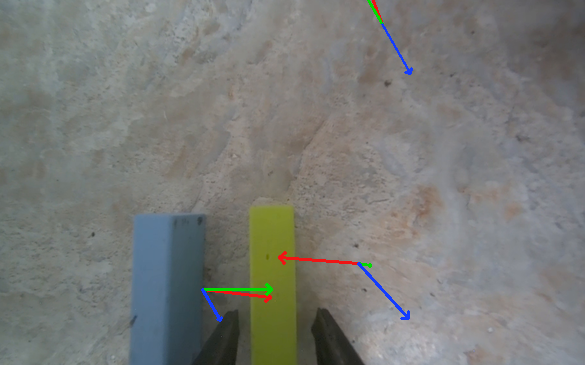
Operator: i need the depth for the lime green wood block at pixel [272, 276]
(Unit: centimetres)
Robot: 6.8 centimetres
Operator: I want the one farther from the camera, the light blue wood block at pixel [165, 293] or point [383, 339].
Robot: point [383, 339]
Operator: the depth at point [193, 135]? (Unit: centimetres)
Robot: 10.4 centimetres
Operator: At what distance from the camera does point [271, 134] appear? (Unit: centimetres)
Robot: 10.3 centimetres
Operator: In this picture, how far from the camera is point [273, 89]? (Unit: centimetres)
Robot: 10.6 centimetres
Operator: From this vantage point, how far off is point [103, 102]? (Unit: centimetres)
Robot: 10.8 centimetres
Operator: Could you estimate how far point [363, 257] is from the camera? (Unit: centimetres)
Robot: 9.7 centimetres
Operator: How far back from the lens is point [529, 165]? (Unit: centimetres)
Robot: 9.9 centimetres
